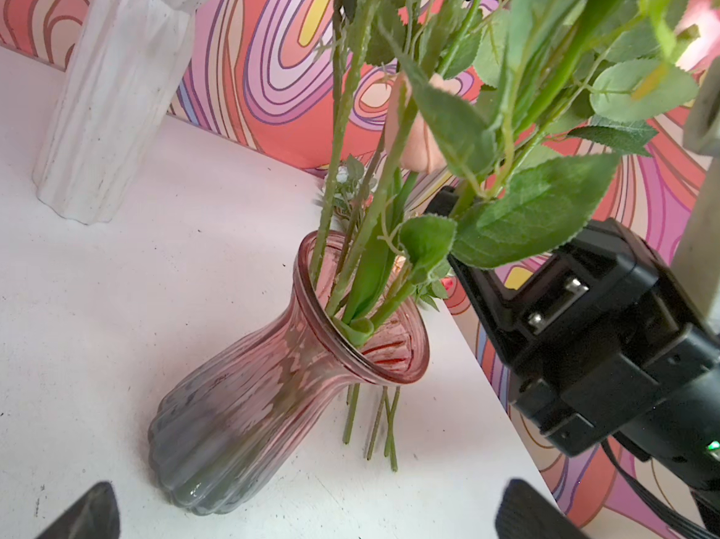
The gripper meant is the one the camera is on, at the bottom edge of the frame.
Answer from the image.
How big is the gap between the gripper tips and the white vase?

33.0 centimeters.

